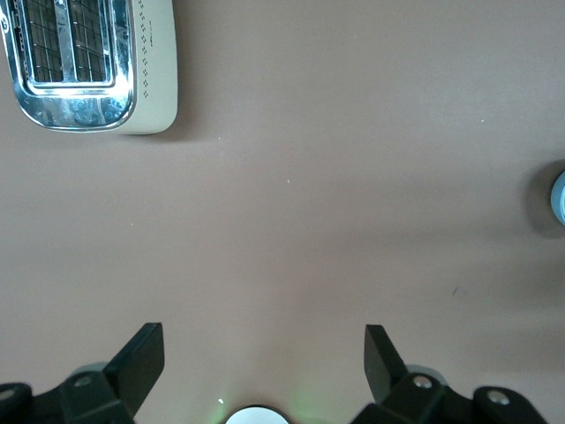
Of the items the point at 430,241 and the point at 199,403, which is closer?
the point at 430,241

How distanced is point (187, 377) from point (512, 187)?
0.71 m

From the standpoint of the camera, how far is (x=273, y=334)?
26.21 inches

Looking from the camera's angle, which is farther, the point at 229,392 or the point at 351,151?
the point at 229,392

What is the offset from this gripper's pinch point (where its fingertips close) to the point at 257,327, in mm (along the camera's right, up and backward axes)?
(-44, -154, -499)

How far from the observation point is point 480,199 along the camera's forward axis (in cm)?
60.1

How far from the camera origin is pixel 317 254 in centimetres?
63.0

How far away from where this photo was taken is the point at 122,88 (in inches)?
16.37

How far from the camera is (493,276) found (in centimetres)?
63.0

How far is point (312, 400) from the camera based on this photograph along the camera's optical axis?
695mm

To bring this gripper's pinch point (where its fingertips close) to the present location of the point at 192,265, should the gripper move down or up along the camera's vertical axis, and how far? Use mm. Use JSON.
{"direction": "down", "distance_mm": 31}

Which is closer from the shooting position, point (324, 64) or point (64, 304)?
point (324, 64)

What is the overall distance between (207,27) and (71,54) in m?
0.22

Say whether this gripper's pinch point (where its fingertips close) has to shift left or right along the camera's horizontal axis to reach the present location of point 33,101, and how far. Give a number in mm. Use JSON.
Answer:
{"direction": "left", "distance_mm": 304}

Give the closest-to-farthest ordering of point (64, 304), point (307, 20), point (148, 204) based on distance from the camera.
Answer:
1. point (307, 20)
2. point (148, 204)
3. point (64, 304)

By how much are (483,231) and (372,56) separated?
1.199 ft

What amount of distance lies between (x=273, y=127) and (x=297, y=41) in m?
0.14

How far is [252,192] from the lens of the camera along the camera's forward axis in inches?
23.98

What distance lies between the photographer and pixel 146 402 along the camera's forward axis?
2.319 ft

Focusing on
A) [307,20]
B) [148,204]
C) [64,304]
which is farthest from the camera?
[64,304]

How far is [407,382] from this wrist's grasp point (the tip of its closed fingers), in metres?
0.08

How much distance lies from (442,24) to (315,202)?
353 mm

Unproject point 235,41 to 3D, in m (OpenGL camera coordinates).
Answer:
(-0.082, 0.286, -0.557)

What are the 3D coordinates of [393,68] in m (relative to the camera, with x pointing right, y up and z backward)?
(0.178, 0.242, -0.560)

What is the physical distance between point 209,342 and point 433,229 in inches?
18.75

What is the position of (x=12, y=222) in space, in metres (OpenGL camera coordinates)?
(-0.509, -0.012, -0.633)

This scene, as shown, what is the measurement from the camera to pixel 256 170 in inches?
23.65
